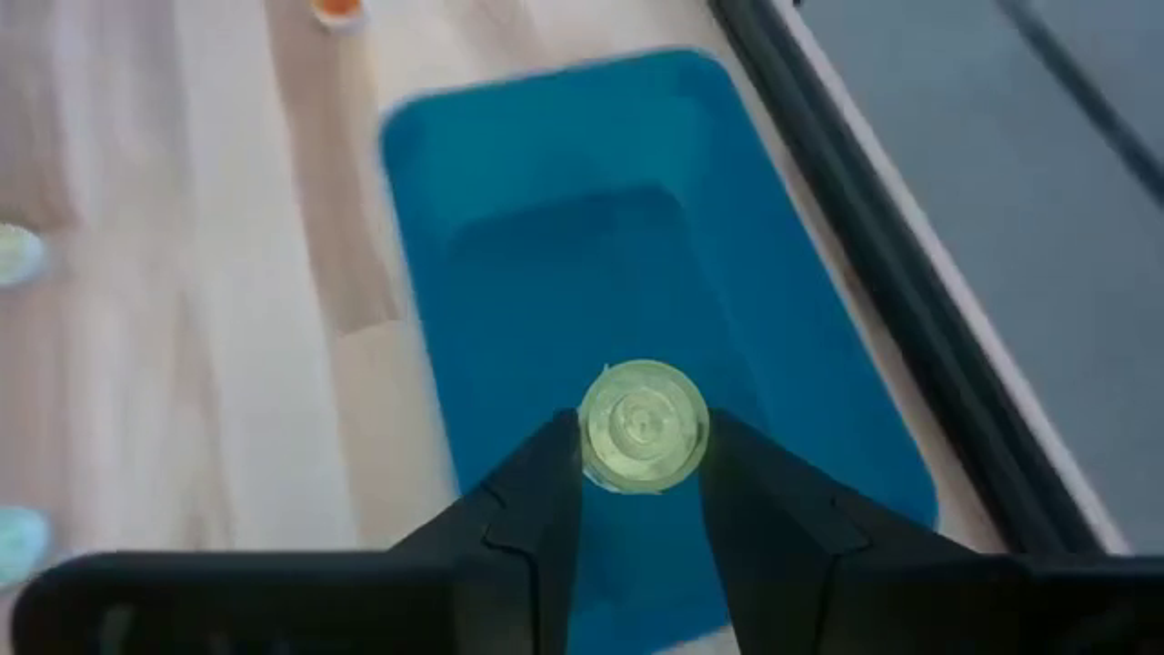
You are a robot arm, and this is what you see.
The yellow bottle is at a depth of 0.100 m.
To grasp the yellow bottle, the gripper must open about 0.022 m.
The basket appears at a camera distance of 0.264 m.
